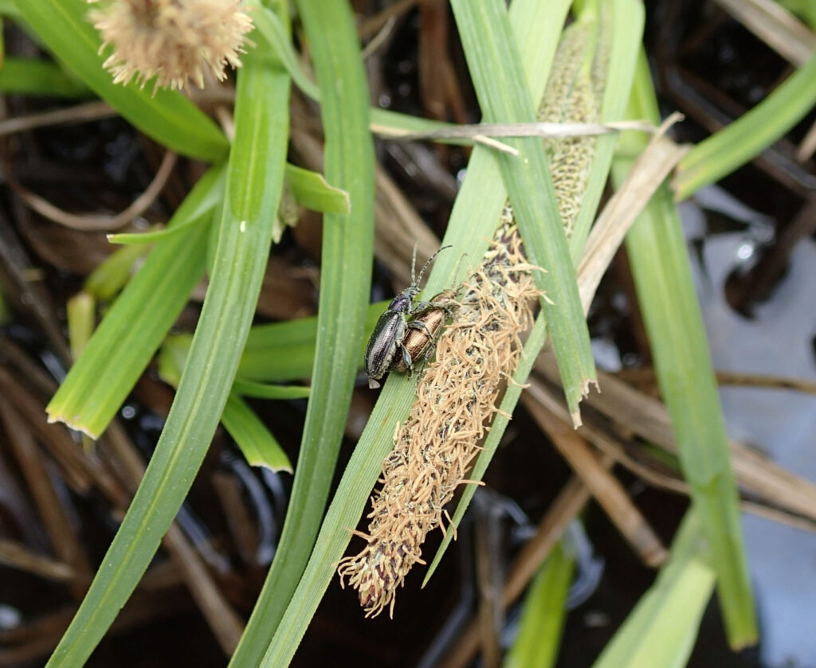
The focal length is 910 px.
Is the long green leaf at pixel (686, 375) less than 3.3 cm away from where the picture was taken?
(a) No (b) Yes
(a)
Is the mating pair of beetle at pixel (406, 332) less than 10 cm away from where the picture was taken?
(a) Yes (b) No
(a)
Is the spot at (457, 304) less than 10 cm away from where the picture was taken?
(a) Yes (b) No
(a)
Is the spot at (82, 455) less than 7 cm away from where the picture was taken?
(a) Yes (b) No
(b)
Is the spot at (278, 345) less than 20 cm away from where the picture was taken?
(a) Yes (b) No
(a)
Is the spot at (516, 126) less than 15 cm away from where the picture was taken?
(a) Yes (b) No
(a)
